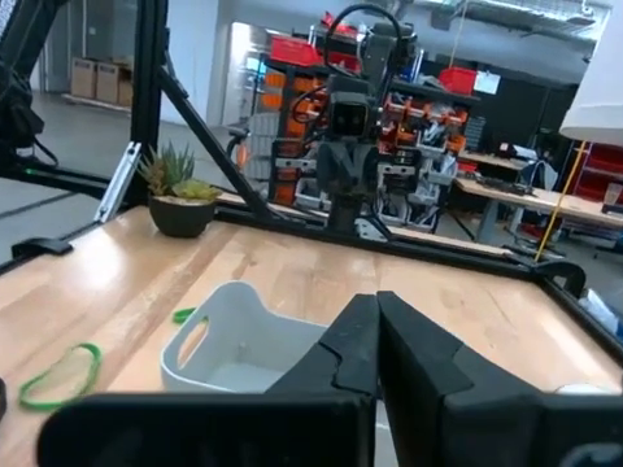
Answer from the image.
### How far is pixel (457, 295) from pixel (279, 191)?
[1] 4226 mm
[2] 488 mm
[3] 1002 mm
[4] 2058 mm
4

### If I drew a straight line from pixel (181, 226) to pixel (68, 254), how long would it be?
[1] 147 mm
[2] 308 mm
1

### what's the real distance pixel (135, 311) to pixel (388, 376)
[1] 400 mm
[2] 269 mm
1

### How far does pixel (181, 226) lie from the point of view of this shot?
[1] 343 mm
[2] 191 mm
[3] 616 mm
3

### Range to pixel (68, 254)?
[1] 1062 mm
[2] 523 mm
2

